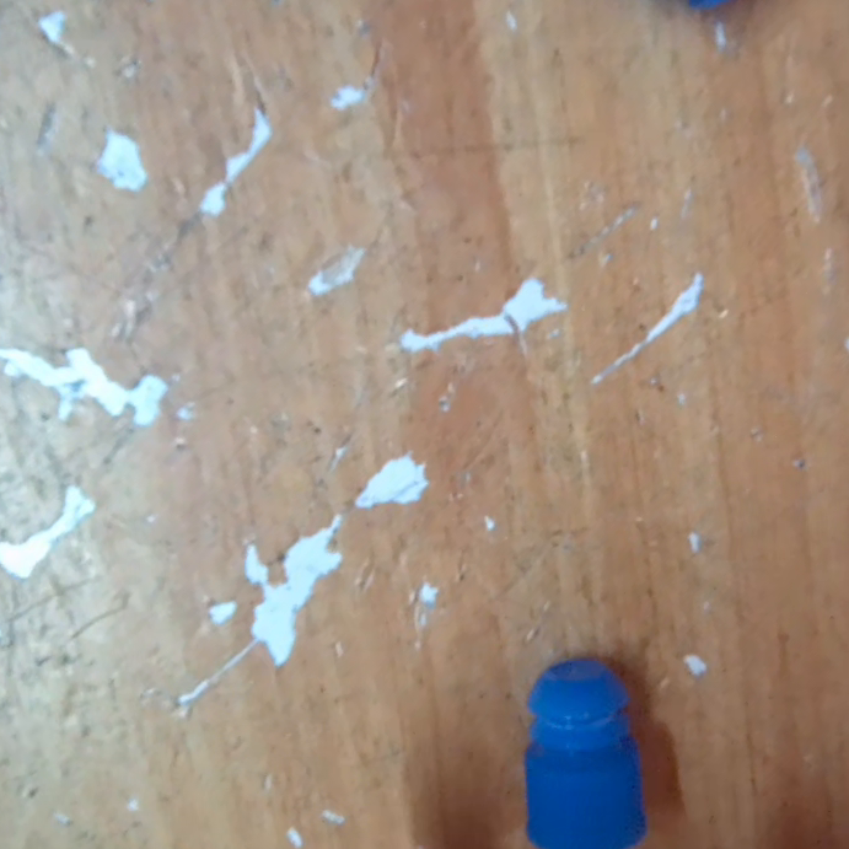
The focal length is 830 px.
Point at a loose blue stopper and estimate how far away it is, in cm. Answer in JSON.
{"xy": [584, 762], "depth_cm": 10.9}
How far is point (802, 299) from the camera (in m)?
0.114
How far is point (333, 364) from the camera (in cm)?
11.1
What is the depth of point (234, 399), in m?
0.111
